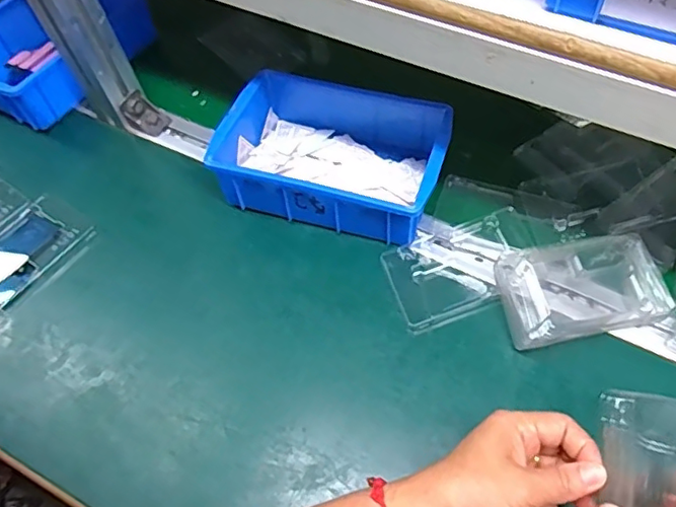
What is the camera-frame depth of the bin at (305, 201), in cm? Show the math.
Opposite edges: (214, 129), (437, 183)
True span across the line of sight ≈ 21.9 cm
Span in pixels = √((437 − 214)² + (183 − 129)²) = 229 px
Focal length ≈ 580 px
Depth = focal length × true span ÷ span in pixels = 580 × 21.9 ÷ 229 = 55.5 cm
